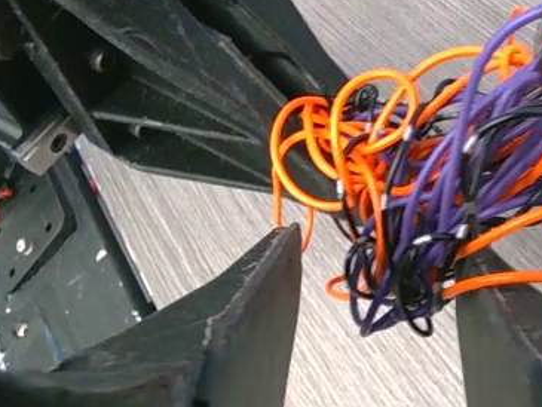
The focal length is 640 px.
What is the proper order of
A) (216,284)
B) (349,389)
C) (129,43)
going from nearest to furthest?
(216,284) < (129,43) < (349,389)

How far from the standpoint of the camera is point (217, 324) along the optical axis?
92 millimetres

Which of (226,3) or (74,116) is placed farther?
(74,116)

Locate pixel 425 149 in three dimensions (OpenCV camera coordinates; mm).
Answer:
(30, -11, 122)

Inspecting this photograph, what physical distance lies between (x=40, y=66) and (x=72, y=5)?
36mm

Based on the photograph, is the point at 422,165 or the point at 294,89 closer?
the point at 422,165

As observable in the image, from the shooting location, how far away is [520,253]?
24.4 cm

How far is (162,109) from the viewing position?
172 mm

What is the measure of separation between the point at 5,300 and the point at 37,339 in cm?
4.9

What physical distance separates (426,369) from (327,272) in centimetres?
6.7

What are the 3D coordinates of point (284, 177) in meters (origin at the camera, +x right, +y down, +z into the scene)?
(0.004, -0.006, 0.152)

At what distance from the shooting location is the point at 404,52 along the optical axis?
0.306 metres

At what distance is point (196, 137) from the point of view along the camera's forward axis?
181mm

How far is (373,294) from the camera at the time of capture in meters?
0.131

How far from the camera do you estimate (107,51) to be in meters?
0.166

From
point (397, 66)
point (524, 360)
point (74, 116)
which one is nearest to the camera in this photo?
point (524, 360)

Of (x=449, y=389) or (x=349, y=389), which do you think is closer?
(x=449, y=389)

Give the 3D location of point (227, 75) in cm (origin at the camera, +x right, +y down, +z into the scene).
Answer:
(-0.9, -2.9, 15.0)

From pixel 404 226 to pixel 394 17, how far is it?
22.3 centimetres

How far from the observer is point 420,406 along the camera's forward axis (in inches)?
10.03

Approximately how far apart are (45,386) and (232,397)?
0.043 meters

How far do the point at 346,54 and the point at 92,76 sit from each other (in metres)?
0.190

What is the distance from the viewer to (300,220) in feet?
1.049
